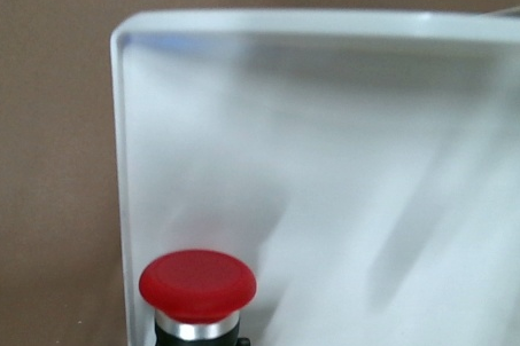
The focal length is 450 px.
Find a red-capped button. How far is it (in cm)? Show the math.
Location: (196, 286)
Edges: (139, 286), (255, 286)
Size in the image = 255 - 139 = 116 px
Actual size ≈ 4.1 cm
Distance from the camera = focal length · actual size / size in the image = 450 · 4.1 / 116 = 15.9 cm
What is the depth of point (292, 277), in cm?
19.4
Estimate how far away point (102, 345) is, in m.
0.344
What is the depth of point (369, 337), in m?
0.214
